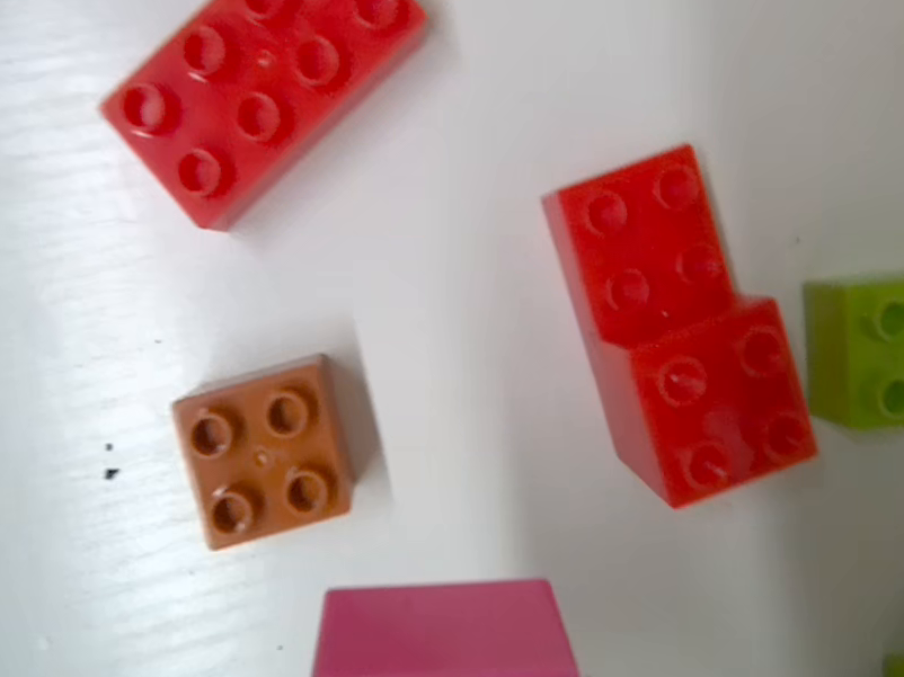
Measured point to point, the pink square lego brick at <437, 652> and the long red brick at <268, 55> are 0.116 m apart.
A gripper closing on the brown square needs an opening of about 0.033 m.
